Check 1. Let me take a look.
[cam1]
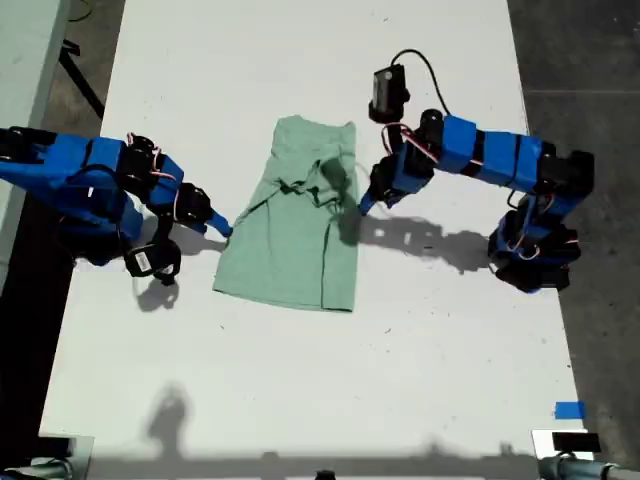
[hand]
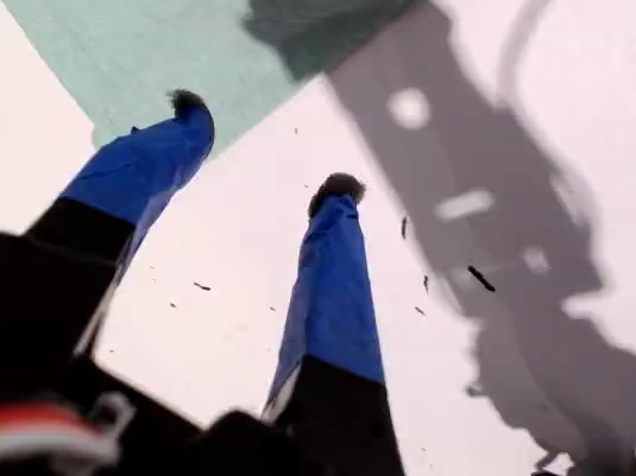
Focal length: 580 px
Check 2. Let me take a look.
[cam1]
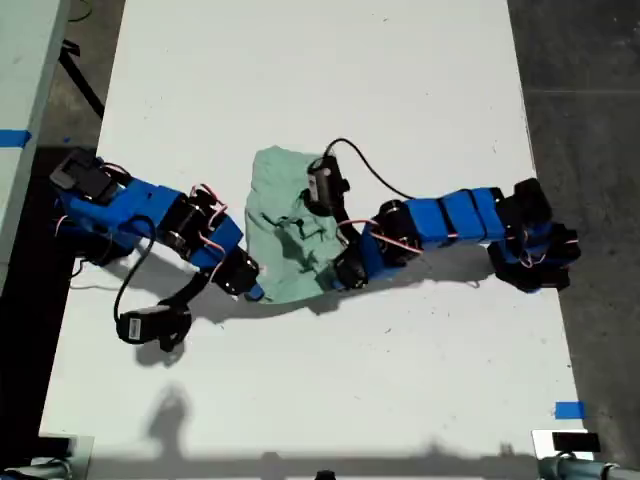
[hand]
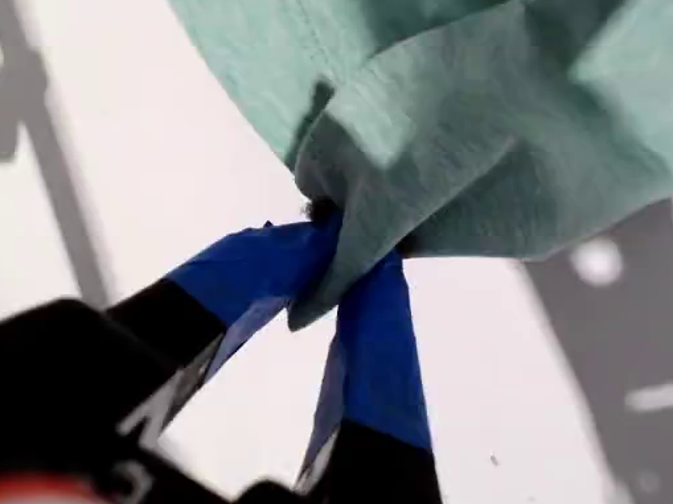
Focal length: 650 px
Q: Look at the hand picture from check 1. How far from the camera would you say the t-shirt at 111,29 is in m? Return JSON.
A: {"estimate_m": 0.236}
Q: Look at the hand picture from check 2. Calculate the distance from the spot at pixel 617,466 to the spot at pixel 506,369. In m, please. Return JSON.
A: {"estimate_m": 0.047}
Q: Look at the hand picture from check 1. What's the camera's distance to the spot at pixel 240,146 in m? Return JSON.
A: {"estimate_m": 0.252}
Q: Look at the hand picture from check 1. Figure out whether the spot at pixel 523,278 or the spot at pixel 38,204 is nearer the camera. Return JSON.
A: {"estimate": "spot at pixel 523,278"}
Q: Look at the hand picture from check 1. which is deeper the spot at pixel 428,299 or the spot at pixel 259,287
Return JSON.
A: {"estimate": "spot at pixel 259,287"}
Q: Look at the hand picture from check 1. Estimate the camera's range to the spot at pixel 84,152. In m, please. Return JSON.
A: {"estimate_m": 0.294}
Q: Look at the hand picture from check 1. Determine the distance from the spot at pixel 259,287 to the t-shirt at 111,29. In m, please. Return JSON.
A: {"estimate_m": 0.139}
